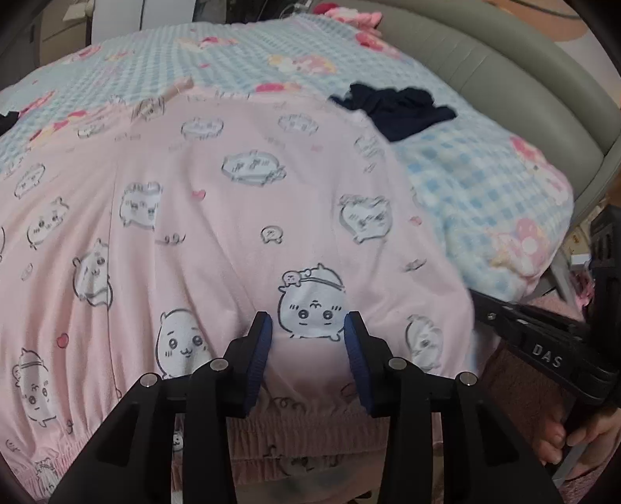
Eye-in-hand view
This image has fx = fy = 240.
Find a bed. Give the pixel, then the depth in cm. <469, 180>, 23.8cm
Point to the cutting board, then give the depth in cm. I can't spot any cutting board.
